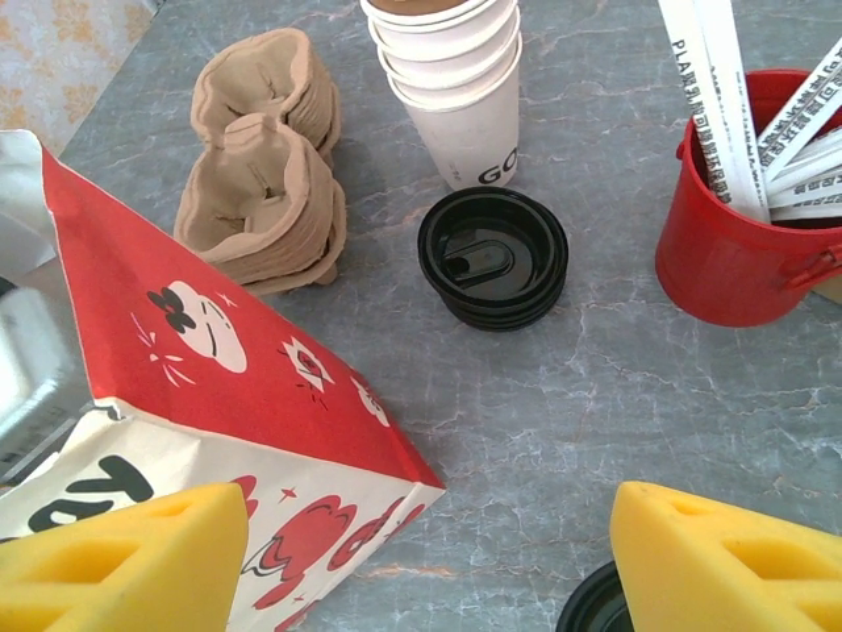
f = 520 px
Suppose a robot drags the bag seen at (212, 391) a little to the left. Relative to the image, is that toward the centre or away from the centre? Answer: away from the centre
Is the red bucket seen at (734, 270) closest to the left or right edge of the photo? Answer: right
